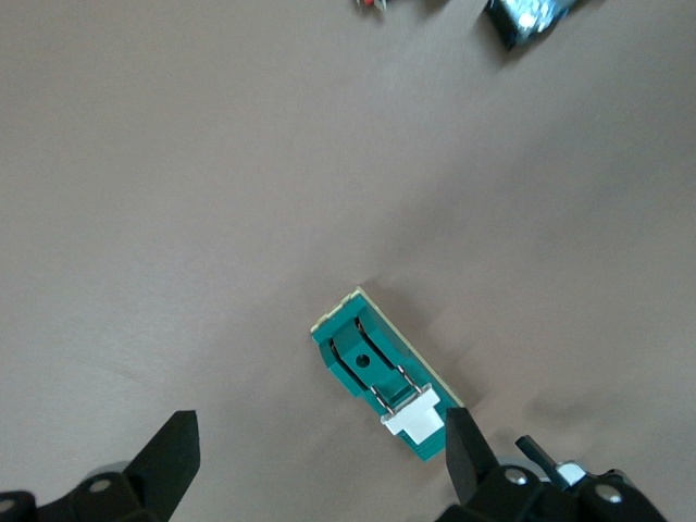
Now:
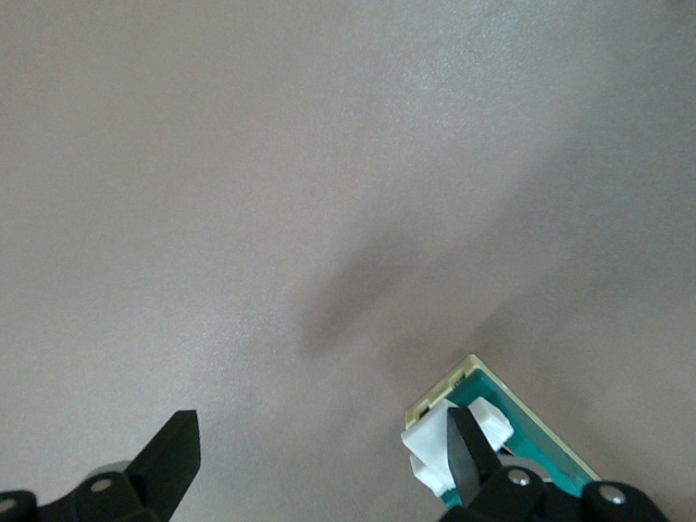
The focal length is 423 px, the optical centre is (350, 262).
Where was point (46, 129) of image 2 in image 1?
[61, 106]
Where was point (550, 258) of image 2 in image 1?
[411, 225]
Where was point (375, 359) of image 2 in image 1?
[295, 286]
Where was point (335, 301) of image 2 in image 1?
[270, 246]
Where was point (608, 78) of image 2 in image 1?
[452, 114]
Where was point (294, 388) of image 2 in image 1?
[238, 304]
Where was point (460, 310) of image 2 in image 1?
[352, 256]
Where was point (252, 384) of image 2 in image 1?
[209, 300]
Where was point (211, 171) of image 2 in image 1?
[187, 148]
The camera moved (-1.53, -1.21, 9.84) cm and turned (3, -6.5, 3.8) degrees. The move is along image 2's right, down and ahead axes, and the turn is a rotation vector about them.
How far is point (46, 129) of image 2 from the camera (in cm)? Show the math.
Match in image 1: (61, 106)
Lens distortion: small
With the camera's turn undone = (61, 106) rotated by (-3, 6.5, -3.8) degrees = (122, 156)
Disparity in x = 122 − 46 = 76 px
Pixels from centre = 122 − 350 = -228 px
Depth = (focal length × move right − pixels from centre × move ahead) / disparity = (423 × (-1.53) − (-228) × 9.84) / 76 = (-647.19 − (-2243.52)) / 76 = 1596.33 / 76 = 21.0 cm
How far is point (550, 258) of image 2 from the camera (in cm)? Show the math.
Match in image 1: (411, 225)
Lens distortion: small
With the camera's turn undone = (411, 225) rotated by (-3, 6.5, -3.8) degrees = (459, 241)
Disparity in x = 459 − 550 = -91 px
Pixels from centre = 459 − 350 = 109 px
Depth = (focal length × move right − pixels from centre × move ahead) / disparity = (423 × (-1.53) − 109 × 9.84) / (-91) = (-647.19 − 1072.56) / (-91) = -1719.75 / (-91) = 18.9 cm
